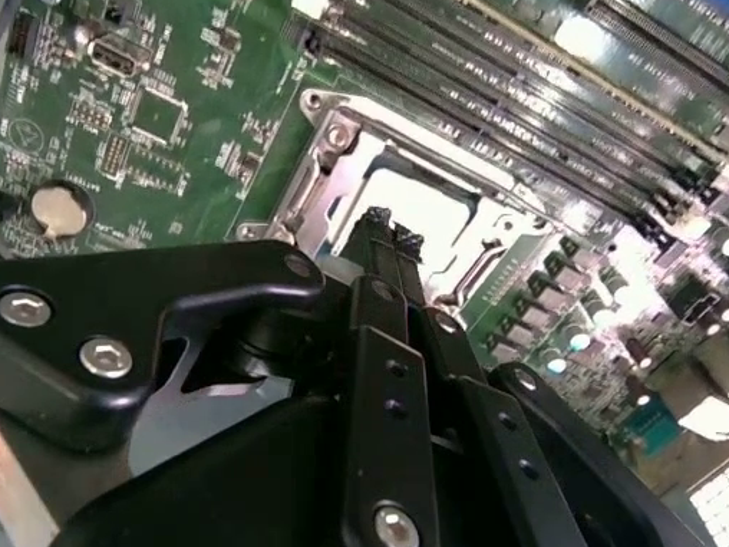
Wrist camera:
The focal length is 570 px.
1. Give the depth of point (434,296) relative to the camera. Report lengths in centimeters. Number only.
22
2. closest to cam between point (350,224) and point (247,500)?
point (247,500)
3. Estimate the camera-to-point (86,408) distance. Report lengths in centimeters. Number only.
6
